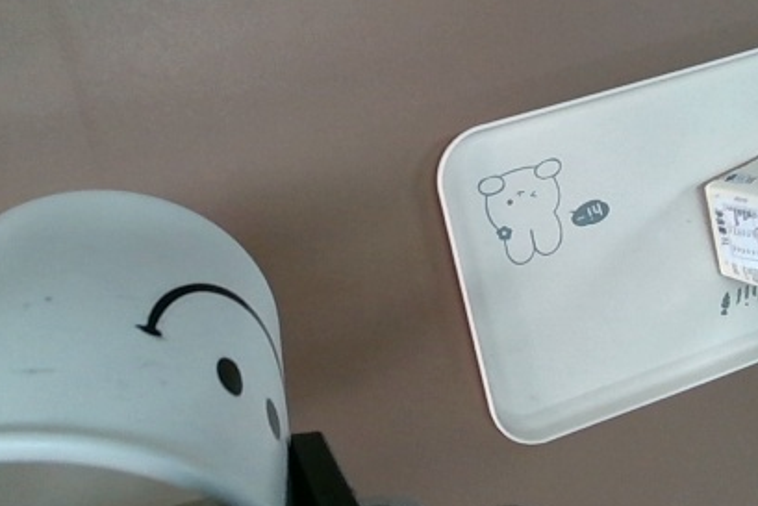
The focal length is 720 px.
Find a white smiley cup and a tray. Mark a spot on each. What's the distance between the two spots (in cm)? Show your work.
White smiley cup: at (80, 377), depth ≈ 11.3 cm
Tray: at (603, 312), depth ≈ 49.2 cm
Offset across the image ≈ 22.7 cm
Depth offset = 49.2 − 11.3 = 37.9 cm
Total distance = √(offset across the image² + depth offset²) = √(22.7² + 37.9²) = 44.2 cm
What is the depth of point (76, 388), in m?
0.111
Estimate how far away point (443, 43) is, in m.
0.449
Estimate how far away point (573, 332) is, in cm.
48.8
